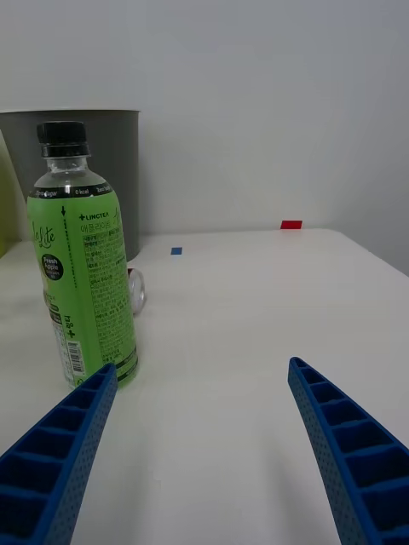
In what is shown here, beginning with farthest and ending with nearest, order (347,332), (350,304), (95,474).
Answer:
(350,304), (347,332), (95,474)

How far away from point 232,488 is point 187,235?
0.524 m

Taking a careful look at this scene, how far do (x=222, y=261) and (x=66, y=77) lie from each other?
403 millimetres

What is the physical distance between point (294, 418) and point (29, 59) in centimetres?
64.1

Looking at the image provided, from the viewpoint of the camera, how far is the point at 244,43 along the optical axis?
54.8cm

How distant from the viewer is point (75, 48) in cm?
53.2

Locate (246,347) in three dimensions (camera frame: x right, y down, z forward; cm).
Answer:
(4.4, 7.4, 33.6)

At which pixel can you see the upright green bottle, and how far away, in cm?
(80, 281), 23.0 cm

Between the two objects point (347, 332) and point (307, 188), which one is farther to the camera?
point (307, 188)

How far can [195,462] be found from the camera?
0.220 metres

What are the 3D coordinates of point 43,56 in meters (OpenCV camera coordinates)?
(-0.259, -0.350, 0.534)

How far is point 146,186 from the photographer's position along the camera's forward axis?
25.45 inches

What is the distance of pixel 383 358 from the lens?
0.315 meters

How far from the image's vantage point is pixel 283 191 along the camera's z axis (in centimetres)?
67.2

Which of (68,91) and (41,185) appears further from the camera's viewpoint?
(68,91)

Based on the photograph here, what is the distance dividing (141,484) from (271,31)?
2.116 ft

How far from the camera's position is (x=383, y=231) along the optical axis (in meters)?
0.729

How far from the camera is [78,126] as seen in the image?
211 millimetres
